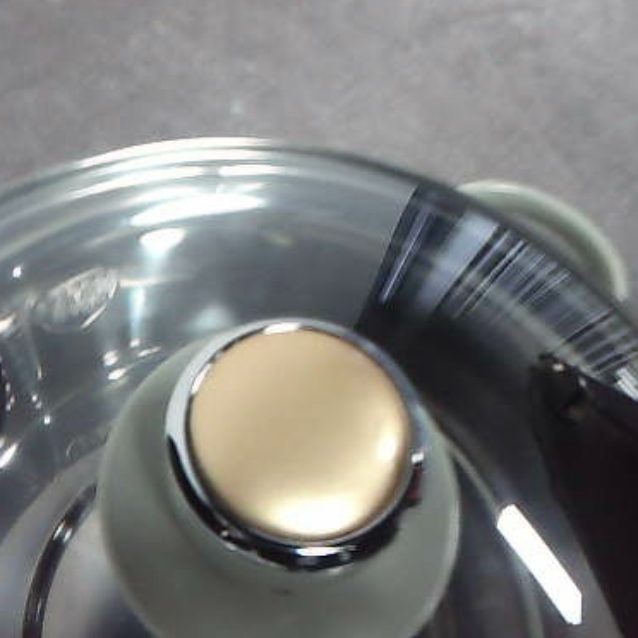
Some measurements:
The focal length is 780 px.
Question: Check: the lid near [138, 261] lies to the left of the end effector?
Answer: Yes.

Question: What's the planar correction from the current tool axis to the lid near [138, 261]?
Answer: Left: 41mm, then down: 23mm.

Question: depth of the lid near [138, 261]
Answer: Around 242mm.

